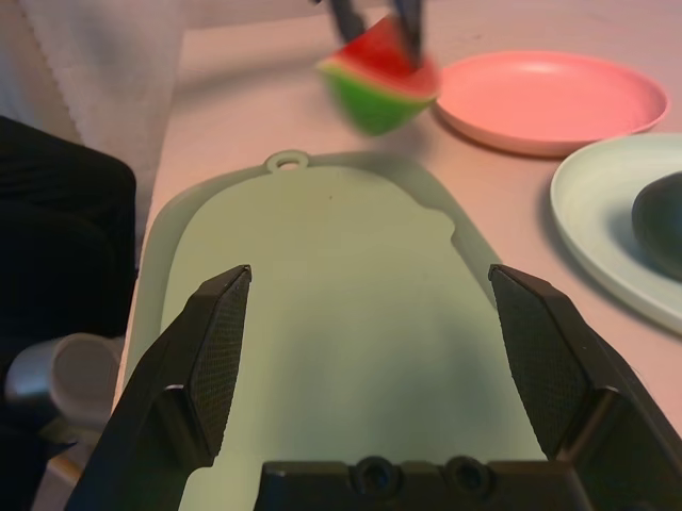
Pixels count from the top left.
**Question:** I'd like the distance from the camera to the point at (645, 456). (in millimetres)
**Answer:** 69

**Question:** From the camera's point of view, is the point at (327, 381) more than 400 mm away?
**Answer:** no

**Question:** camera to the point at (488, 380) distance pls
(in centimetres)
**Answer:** 18.7

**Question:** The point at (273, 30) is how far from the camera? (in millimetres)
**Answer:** 630

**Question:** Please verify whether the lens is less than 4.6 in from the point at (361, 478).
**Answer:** yes

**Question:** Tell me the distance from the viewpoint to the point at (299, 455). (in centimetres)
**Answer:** 17.1

